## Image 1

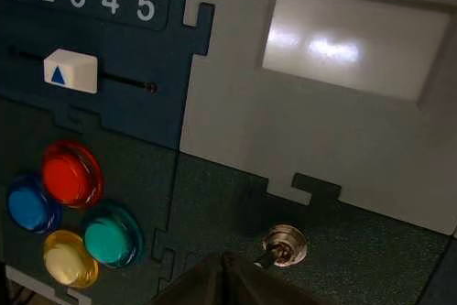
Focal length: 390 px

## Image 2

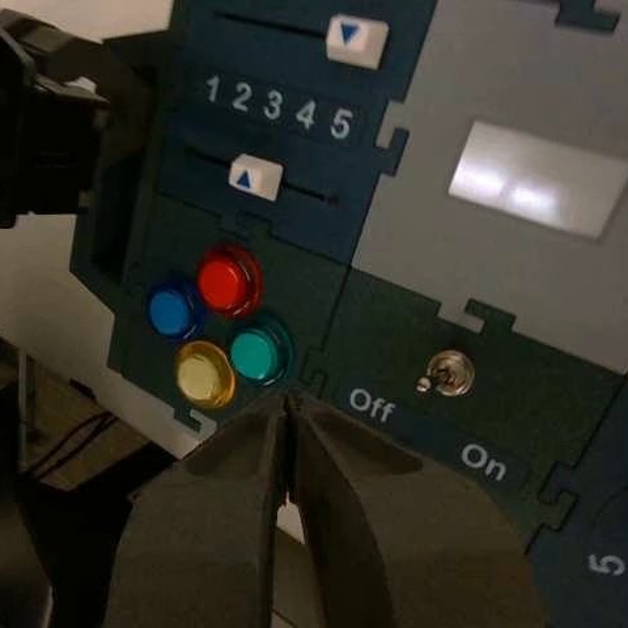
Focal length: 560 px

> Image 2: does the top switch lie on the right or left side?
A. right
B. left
A. right
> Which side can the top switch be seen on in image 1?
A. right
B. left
B. left
